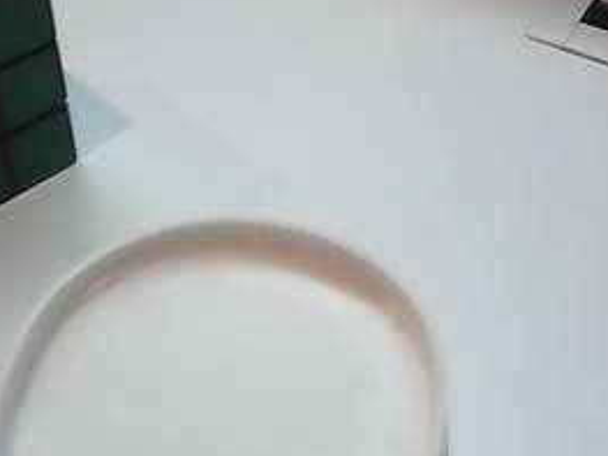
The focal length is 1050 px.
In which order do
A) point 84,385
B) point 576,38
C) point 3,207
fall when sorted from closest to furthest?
point 84,385, point 3,207, point 576,38

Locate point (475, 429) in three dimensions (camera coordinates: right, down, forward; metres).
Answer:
(0.035, 0.041, 0.221)

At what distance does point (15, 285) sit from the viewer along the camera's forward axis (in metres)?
0.245

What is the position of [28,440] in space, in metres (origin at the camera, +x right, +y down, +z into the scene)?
(-0.030, 0.023, 0.120)

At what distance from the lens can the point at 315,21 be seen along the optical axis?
12.36 inches

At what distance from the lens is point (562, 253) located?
25.2cm

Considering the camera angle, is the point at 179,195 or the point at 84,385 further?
the point at 179,195

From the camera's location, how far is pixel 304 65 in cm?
30.0

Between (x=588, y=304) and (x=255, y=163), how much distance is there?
90mm

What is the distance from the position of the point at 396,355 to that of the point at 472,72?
0.602 feet

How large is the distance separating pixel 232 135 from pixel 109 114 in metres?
0.035

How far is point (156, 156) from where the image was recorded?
0.274m

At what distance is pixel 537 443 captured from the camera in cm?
21.8

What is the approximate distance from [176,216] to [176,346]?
0.437ft

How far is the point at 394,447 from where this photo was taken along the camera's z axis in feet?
0.393

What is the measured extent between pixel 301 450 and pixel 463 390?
4.44 inches

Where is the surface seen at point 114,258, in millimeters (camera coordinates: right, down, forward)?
(-25, 4, 138)

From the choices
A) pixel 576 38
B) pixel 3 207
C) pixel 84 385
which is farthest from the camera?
pixel 576 38

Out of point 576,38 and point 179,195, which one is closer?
point 179,195

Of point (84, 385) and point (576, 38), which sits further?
point (576, 38)

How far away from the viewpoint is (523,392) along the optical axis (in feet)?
0.742

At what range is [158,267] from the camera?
13.7 cm

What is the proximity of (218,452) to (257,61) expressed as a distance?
0.645ft
